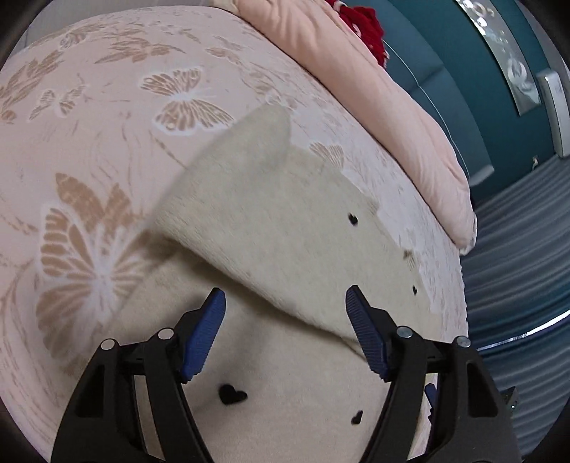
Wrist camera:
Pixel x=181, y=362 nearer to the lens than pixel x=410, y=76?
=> yes
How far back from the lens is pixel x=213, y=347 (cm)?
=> The depth of pixel x=213, y=347 is 12.6 centimeters.
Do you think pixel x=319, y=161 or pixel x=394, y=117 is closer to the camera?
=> The nearer to the camera, of pixel x=319, y=161 and pixel x=394, y=117, is pixel x=319, y=161.
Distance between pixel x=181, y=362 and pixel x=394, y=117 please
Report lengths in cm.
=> The real-world distance between pixel x=181, y=362 and pixel x=394, y=117 is approximately 76.3 centimeters.
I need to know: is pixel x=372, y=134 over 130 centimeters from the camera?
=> no
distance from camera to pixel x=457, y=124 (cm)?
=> From the viewpoint of this photo, pixel x=457, y=124 is 111.8 centimeters away.
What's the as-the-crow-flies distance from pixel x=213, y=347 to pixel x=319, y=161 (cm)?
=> distance from pixel x=213, y=347 to pixel x=319, y=161 is roughly 25.4 centimeters
